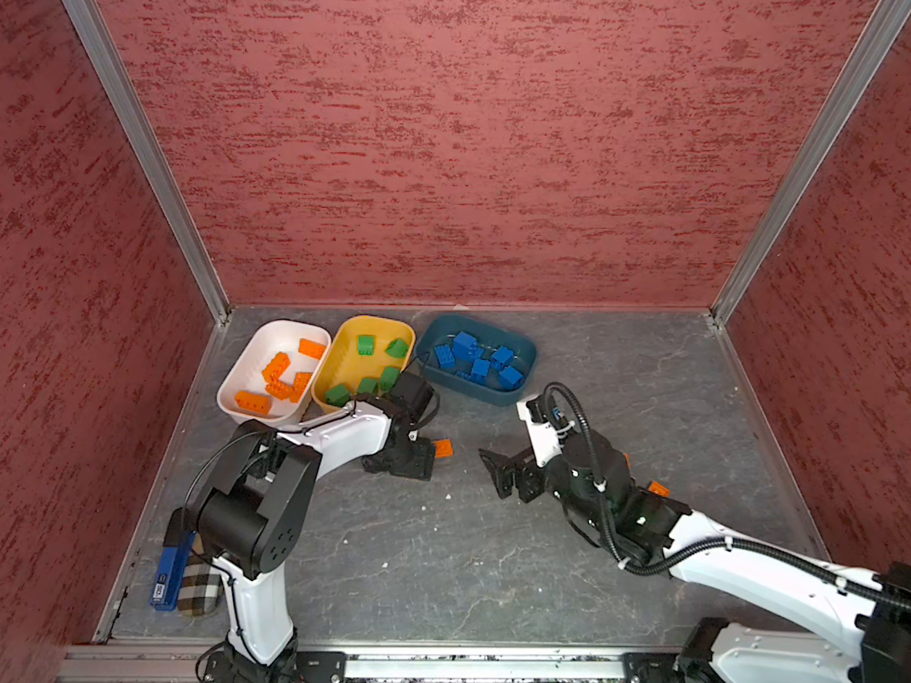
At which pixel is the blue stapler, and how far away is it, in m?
(169, 572), 0.822 m
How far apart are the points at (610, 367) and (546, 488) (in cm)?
50.8
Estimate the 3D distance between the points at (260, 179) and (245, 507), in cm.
72.2
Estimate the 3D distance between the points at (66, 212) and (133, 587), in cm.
59.5
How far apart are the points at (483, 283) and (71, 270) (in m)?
0.77
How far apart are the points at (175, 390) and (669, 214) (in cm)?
108.0
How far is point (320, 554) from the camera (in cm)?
88.3
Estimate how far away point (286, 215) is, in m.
1.07
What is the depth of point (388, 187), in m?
1.02
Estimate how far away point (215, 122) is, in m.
0.93
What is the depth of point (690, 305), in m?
1.27
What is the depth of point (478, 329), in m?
1.12
